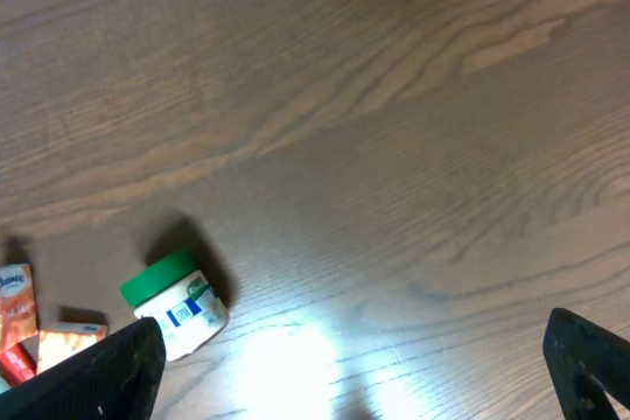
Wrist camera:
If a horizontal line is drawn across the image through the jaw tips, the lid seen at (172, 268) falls above it.
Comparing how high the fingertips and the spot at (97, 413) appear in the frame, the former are higher.
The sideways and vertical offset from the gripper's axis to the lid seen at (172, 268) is 6.2 inches left and 4.7 inches down.
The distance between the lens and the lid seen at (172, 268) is 13.3 inches.
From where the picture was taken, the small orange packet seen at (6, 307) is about 13.8 inches away.
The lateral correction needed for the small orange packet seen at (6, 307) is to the left.
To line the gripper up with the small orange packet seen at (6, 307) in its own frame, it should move 12.5 inches left and 6.2 inches down.
